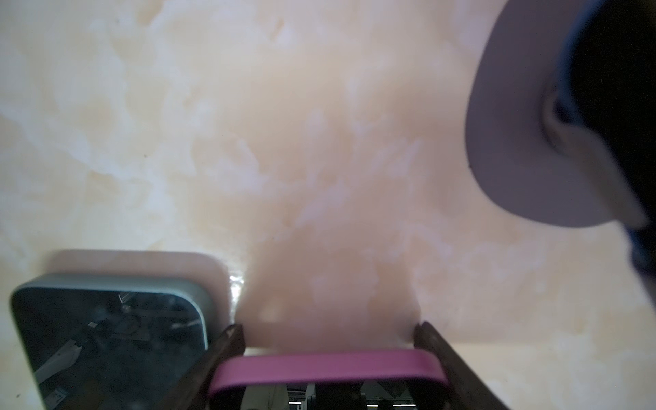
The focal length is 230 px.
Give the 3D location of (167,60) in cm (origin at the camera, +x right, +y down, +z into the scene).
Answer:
(-5.1, -4.4, 7.4)

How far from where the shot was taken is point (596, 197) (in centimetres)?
8.4

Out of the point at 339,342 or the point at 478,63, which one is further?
the point at 339,342

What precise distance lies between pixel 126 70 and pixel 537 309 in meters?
0.175

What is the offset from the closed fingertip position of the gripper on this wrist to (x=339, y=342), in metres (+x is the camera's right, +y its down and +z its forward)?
(0.007, 0.004, 0.003)

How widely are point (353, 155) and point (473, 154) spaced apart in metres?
0.042

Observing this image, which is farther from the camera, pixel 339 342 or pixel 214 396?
pixel 339 342

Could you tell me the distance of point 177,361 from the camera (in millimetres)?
87

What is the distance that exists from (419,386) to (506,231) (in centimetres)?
6.2

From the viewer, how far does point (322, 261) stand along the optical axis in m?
0.089

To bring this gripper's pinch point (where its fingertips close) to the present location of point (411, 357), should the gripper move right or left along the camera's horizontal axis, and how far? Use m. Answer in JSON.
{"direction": "right", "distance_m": 0.026}

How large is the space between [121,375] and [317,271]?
0.086 metres

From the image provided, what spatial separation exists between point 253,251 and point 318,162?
0.041 metres

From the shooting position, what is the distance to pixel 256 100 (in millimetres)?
77

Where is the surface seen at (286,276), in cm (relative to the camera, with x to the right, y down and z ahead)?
(-1.6, 2.6, 9.1)

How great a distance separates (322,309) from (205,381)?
1.73 inches

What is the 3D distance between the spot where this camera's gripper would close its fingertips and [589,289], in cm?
11.2

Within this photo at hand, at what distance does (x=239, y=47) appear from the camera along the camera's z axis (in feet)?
0.239

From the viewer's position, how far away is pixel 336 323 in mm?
95

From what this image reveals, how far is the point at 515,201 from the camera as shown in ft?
0.278

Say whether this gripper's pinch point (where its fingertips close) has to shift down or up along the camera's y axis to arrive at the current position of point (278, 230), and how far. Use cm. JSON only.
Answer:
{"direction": "up", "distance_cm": 4.2}

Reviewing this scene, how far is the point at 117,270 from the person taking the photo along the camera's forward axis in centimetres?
9.0

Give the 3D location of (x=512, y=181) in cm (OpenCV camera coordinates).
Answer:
(6.7, -0.8, 8.3)

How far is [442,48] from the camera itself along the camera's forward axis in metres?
0.074
